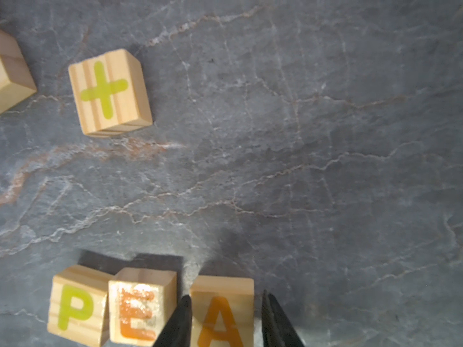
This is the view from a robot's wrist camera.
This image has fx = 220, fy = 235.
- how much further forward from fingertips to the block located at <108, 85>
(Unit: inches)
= 1.6
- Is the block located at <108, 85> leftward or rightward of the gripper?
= left
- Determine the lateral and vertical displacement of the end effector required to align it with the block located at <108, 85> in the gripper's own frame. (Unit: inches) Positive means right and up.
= -2.1, 3.3
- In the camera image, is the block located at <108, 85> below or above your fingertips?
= above
